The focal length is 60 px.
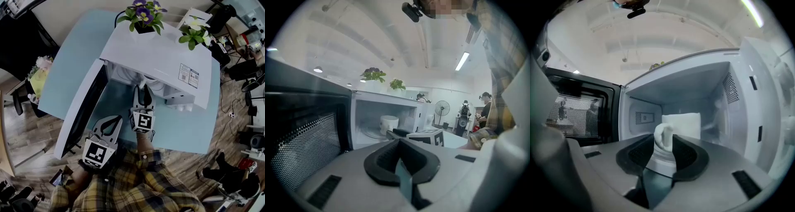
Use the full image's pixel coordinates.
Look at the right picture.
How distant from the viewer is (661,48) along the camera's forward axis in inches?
86.98

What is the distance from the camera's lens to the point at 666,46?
7.002 feet

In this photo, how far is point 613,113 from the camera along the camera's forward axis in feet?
0.535

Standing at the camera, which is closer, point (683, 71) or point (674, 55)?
point (683, 71)

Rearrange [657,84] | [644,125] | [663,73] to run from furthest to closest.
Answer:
[644,125], [657,84], [663,73]

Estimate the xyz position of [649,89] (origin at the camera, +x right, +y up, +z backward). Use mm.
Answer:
(-41, 43, -184)

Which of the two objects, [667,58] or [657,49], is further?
[667,58]

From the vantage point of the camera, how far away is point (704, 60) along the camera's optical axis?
0.086m

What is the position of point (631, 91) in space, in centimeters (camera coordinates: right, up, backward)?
(-10.1, 4.0, -19.0)

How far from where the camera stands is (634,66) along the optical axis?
305.8 cm

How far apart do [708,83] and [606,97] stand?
29.3cm

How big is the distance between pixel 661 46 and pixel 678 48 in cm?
75.2

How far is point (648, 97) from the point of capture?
0.801 feet

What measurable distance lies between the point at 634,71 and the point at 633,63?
1.961 ft

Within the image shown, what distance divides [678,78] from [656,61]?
11.849ft

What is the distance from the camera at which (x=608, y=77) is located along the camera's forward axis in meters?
2.418

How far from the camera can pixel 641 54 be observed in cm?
240.1
